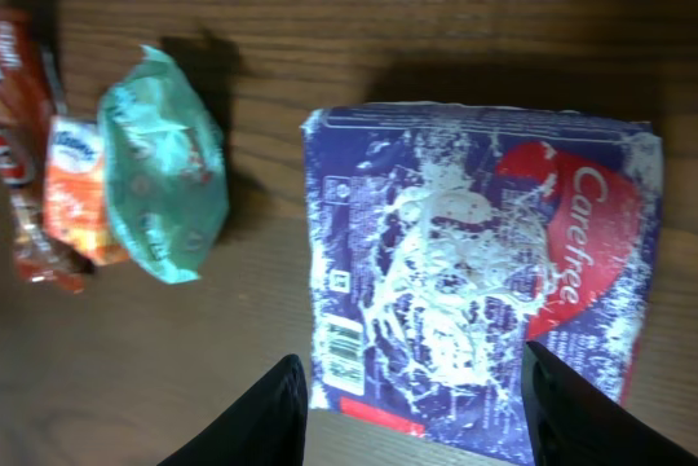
Query: To reach the purple pack from the image centre, should the gripper move away from or towards the image's right edge?
Result: Towards
Query: Suppose the orange packet @ column 75, row 219 and the purple pack trade spots. Would the orange packet @ column 75, row 219 then be the one farther right in the image?
Result: Yes
Query: For the red snack packet @ column 49, row 260 and the purple pack to be equally far from the camera by moving only the purple pack, should the purple pack go away from the camera or toward the camera?
Result: Away from the camera
Query: Someone ordered these by distance from the lens, farthest first: the purple pack, then the red snack packet @ column 49, row 260. Is that correct or wrong?
Result: Wrong
Query: Trimming one side off the image so that the red snack packet @ column 49, row 260 is cut out, which side goes, the left or right?
Result: Left
